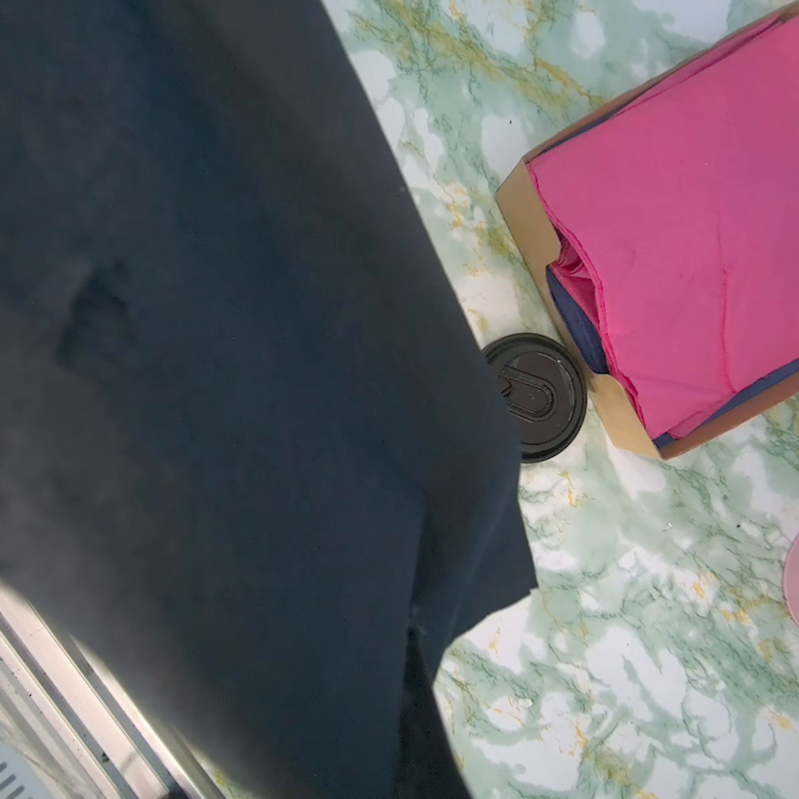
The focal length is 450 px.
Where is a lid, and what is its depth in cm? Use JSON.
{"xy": [539, 397], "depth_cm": 32.2}
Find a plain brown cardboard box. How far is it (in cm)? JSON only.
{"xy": [630, 425], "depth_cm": 31.6}
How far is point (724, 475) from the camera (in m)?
0.355
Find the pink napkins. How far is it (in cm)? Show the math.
Position in the image: (706, 228)
Edge pixels: (642, 93), (794, 362)
Size in pixels = √((794 − 642)² + (362 − 93)²) = 309 px
Actual size ≈ 20.4 cm
Distance from the camera = focal length × actual size / size in pixels = 450 × 20.4 / 309 = 29.7 cm
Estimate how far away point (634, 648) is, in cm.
35.4
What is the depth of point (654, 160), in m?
0.289
